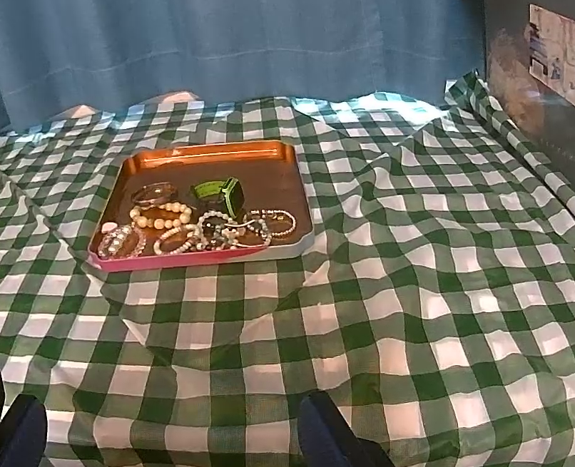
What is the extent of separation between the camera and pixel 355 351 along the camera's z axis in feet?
1.15

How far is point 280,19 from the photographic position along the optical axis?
0.66 meters

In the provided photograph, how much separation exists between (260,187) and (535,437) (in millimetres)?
427

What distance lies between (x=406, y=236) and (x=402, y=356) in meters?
0.17

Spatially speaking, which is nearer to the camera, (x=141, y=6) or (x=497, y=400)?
(x=497, y=400)

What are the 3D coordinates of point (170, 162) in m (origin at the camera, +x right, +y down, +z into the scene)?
(-0.170, -0.107, 0.631)

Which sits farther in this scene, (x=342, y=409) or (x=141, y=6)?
(x=141, y=6)

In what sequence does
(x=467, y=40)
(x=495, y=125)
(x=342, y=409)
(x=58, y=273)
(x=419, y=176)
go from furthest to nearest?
(x=467, y=40) > (x=495, y=125) > (x=419, y=176) > (x=58, y=273) > (x=342, y=409)

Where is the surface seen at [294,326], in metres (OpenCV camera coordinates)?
(0.008, 0.081, 0.381)

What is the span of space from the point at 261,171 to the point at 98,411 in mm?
392

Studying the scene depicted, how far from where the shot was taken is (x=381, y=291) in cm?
40.0

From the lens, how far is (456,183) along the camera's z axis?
570 mm

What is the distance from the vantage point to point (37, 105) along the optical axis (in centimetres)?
74.9

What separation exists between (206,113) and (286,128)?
17.1cm

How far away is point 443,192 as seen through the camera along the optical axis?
0.55m

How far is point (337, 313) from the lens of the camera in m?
0.39

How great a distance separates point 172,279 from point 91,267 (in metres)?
0.10

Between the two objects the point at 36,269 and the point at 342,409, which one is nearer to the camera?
the point at 342,409

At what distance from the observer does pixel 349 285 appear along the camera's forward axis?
0.41 meters

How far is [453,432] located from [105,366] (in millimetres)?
294

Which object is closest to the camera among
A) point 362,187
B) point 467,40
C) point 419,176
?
point 362,187

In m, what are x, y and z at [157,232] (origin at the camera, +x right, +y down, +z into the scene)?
(-0.149, -0.003, 0.489)

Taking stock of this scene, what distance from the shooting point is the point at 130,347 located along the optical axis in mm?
360
